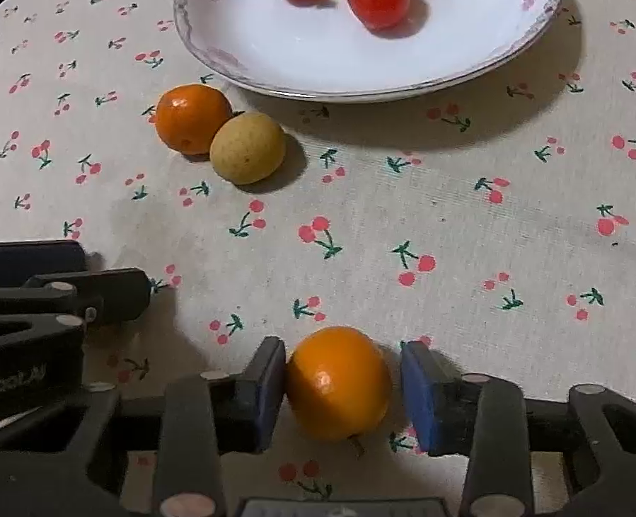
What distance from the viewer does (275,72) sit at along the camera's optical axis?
230 mm

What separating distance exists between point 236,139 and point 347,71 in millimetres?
65

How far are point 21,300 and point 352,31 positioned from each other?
0.19 meters

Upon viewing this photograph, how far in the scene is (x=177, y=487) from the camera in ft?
0.21

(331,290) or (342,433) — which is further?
(331,290)

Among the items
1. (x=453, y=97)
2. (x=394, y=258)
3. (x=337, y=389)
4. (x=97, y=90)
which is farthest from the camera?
(x=97, y=90)

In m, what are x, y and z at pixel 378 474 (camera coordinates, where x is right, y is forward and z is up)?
(0.019, 0.164, -0.071)

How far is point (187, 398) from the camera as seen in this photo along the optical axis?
9.0 centimetres

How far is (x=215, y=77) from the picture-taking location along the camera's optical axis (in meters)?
0.25

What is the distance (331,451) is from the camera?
0.17 meters

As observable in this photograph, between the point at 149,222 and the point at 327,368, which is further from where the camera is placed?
the point at 149,222

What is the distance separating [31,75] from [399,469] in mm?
298

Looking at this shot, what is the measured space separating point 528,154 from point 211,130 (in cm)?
13.1

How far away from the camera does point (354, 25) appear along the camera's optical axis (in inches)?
9.43

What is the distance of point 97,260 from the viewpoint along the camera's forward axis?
21.7 centimetres

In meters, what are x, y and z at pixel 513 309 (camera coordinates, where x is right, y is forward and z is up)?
(0.068, 0.176, -0.019)

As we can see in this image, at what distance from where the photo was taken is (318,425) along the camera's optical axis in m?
0.14

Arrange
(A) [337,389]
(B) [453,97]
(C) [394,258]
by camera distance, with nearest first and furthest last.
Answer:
1. (A) [337,389]
2. (C) [394,258]
3. (B) [453,97]

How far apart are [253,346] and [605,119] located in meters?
0.17

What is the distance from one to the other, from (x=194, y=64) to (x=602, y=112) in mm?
200

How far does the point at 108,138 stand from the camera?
0.24 metres

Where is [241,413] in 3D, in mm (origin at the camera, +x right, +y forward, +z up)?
(-15, 101, -31)

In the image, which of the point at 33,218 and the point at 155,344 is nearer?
the point at 155,344
